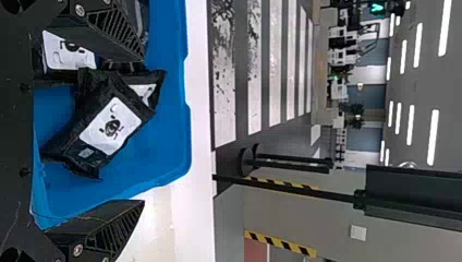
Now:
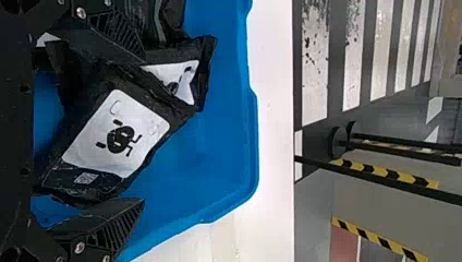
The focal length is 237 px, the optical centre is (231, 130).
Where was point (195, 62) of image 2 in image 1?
[154, 85]
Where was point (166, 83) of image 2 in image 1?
[139, 96]
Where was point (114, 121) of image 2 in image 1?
[111, 116]
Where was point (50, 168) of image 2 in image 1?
[70, 143]
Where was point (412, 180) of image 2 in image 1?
[301, 186]
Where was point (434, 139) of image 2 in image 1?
[317, 157]
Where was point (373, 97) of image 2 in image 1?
[271, 124]
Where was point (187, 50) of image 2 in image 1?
[150, 77]
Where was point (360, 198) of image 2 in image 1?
[265, 208]
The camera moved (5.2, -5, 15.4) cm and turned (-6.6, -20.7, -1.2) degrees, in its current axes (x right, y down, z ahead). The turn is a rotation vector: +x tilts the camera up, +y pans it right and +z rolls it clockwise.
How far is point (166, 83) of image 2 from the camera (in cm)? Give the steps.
Same point in image 1: (139, 96)
Lens distortion: small
Corrected for the turn = (139, 96) rotated by (6.6, 20.7, 1.2) degrees = (229, 70)
Parallax in x = 229 − 166 = 63 px
Pixels from centre = 229 − 231 = -2 px
Depth = (focal length × move right − pixels from centre × move ahead) / parallax = (237 × 5.2 − (-2) × 15.4) / 63 = (1232.4 − (-30.8)) / 63 = 1263.2 / 63 = 20.1 cm
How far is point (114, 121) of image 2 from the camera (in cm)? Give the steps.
Same point in image 1: (111, 116)
Lens distortion: small
Corrected for the turn = (111, 116) rotated by (6.6, 20.7, 1.2) degrees = (205, 89)
Parallax in x = 205 − 114 = 91 px
Pixels from centre = 205 − 231 = -26 px
Depth = (focal length × move right − pixels from centre × move ahead) / parallax = (237 × 5.2 − (-26) × 15.4) / 91 = (1232.4 − (-400.4)) / 91 = 1632.8 / 91 = 17.9 cm
